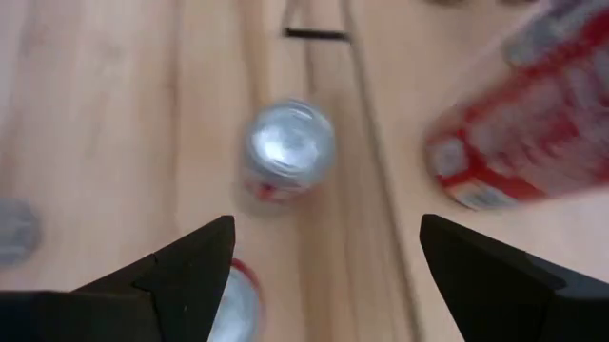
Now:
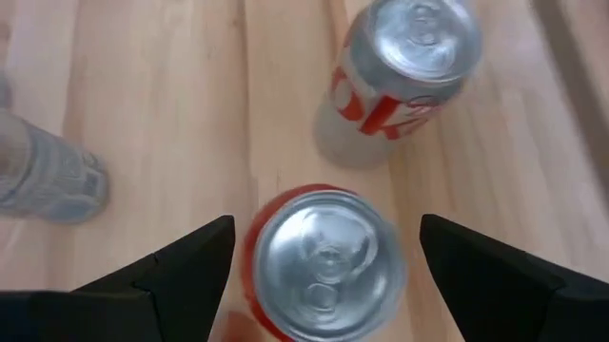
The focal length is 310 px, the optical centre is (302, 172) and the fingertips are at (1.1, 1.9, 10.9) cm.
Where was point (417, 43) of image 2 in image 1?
[289, 146]
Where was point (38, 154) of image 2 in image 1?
out of view
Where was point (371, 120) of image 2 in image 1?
[261, 194]
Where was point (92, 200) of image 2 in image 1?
[22, 249]
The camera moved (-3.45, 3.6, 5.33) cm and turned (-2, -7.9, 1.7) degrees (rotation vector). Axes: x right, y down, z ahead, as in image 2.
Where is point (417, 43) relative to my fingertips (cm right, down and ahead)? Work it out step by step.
Match in image 1: (289, 146)
Lens distortion: small
With the camera's turn undone = (289, 146) rotated by (2, 7.9, -1.7) degrees = (331, 135)
Disparity in y = 135 - 43 = 92 px
Pixels from centre = 135 - 172 = -37 px
Depth = (focal length * move down - pixels from centre * move ahead) / disparity = (310 * 3.6 - (-37) * 5.33) / 92 = (1116 - (-197.21)) / 92 = 1313.21 / 92 = 14.3 cm
Right of the camera = (x - centre x) * depth / focal length = (417 - 302) * 14.3 / 310 = 5.3 cm
Down from the camera = (y - centre y) * depth / focal length = (43 - 172) * 14.3 / 310 = -6.0 cm
Offset = (right, down, depth) - fingertips = (5.3, -6.0, 14.3) - (1.1, 1.9, 10.9) = (4.2, -7.9, 3.4) cm
If I closed now, would that point be between the fingertips? no
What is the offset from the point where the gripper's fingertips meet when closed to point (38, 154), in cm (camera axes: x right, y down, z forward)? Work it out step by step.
Match in image 1: out of view, so can't triangulate
Estimated depth ≈ 15.3 cm
Right of the camera ≈ -13.2 cm
Down from the camera ≈ -0.9 cm
Offset = (right, down, depth) - fingertips = (-13.2, -0.9, 15.3) - (1.1, 1.9, 10.9) = (-14.3, -2.8, 4.4) cm
If I closed now, would that point be between the fingertips? no
